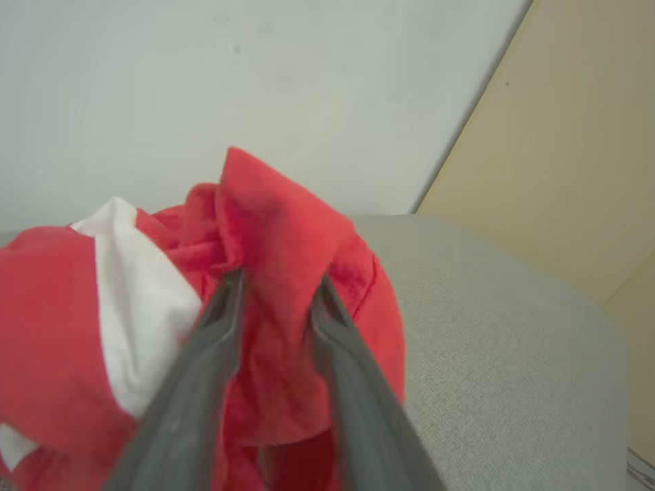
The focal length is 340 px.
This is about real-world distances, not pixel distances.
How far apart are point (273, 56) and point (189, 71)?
11.2 cm

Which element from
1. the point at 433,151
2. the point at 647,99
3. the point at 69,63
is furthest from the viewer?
the point at 433,151

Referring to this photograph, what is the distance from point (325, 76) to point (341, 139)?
110 millimetres

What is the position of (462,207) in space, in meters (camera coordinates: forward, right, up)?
(0.758, 0.286, 0.079)

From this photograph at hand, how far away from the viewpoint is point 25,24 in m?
0.283

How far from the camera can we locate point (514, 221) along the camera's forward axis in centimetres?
70.1

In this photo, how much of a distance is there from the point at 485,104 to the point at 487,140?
70 millimetres

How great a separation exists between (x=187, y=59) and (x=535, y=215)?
0.648 m

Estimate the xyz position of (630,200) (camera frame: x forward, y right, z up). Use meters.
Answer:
(0.594, 0.495, 0.073)

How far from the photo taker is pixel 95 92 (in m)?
0.349

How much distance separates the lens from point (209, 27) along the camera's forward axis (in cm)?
38.3

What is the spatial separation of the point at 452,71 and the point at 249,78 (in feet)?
1.294

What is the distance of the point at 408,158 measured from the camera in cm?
72.5

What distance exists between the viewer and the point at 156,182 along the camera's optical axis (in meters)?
0.447

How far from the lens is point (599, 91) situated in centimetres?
60.9

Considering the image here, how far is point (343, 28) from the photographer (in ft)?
1.546

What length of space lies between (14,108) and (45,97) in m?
0.032

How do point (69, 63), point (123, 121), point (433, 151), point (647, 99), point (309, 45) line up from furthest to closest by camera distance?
1. point (433, 151)
2. point (647, 99)
3. point (309, 45)
4. point (123, 121)
5. point (69, 63)

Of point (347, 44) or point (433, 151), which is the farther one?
point (433, 151)

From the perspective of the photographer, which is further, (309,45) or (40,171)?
(309,45)

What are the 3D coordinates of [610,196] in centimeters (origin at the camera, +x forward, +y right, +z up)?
(61.0, 47.4, 8.2)

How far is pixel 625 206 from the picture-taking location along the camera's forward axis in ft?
1.963
